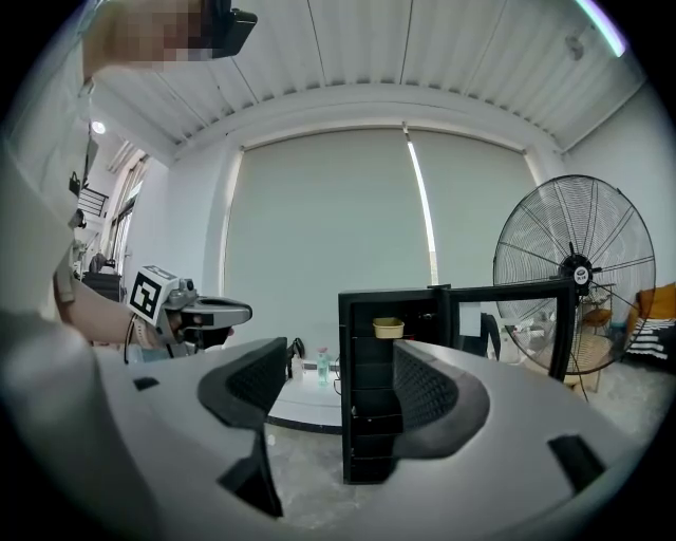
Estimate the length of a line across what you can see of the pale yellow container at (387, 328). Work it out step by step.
Real size ≈ 11.0 cm
Edge pixels: (374, 328), (404, 328)
Size in the image = 404 − 374 = 30 px
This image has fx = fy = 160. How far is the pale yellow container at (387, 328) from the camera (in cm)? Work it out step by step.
Distance from the camera = focal length × real size ÷ size in the image = 160 × 11.0 ÷ 30 = 58.7 cm
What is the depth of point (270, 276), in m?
1.23
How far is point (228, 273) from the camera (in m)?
1.28
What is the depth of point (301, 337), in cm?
114.9
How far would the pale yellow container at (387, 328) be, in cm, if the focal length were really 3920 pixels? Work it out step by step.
Distance from the camera = focal length × real size ÷ size in the image = 3920 × 11.0 ÷ 30 = 1437.3 cm
